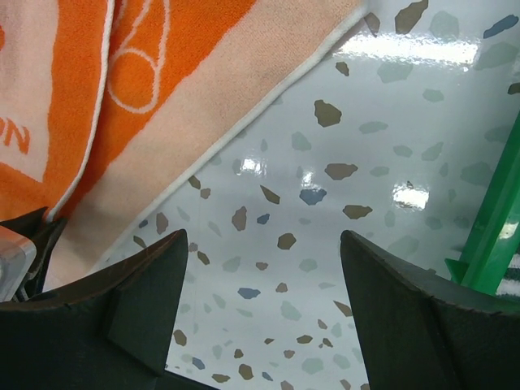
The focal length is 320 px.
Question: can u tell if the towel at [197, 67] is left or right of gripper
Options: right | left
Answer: left

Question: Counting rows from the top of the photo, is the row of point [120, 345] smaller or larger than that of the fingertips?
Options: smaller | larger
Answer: larger

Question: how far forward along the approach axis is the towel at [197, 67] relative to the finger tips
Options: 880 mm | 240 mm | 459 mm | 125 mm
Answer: 125 mm

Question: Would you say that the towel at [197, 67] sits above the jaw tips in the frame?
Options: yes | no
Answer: yes

